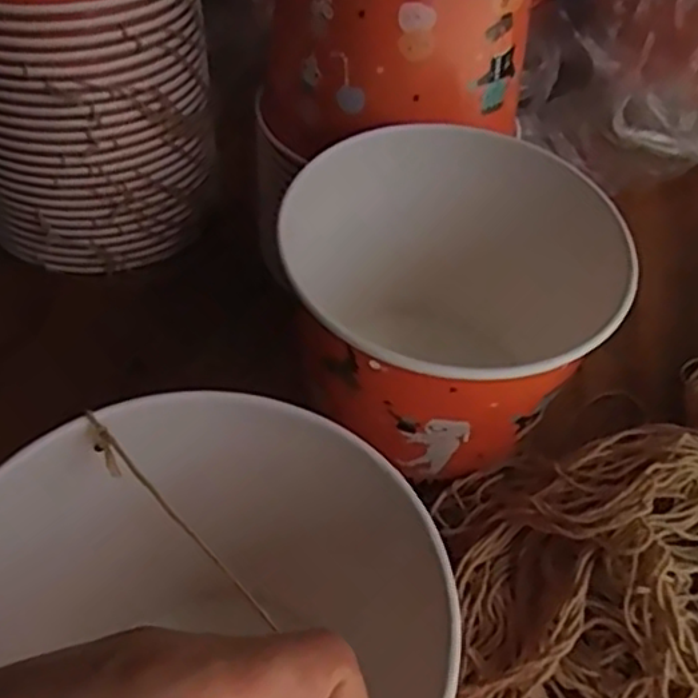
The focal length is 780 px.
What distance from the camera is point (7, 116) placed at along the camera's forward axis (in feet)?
1.468

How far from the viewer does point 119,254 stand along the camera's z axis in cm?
51.9

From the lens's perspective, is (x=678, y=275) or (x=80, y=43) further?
(x=678, y=275)

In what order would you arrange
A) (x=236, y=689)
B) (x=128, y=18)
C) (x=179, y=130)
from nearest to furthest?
(x=236, y=689)
(x=128, y=18)
(x=179, y=130)

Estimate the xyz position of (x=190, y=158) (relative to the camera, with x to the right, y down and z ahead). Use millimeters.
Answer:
(-101, -122, 498)

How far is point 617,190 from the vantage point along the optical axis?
60.7 centimetres

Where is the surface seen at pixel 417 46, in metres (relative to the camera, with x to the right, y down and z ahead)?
(0.033, -0.148, 0.382)

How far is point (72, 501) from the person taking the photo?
0.280m

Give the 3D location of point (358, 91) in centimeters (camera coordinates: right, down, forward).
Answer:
(0.5, -13.2, 40.1)

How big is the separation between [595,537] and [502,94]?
0.238m

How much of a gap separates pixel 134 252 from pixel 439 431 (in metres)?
0.270

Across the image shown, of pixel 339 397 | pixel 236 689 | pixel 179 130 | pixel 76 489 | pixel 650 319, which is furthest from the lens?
pixel 650 319

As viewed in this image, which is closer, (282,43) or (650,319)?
(282,43)

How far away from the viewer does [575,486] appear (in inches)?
14.33

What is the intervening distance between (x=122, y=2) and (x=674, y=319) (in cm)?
39.5

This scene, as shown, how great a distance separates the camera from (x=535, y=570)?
336mm

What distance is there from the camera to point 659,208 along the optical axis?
0.606 metres

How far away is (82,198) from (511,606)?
33.6 cm

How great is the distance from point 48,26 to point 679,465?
14.76 inches

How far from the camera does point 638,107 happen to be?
1.787ft

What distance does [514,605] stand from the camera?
33.4cm

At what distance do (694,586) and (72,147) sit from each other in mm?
387

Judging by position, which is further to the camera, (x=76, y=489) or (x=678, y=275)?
(x=678, y=275)
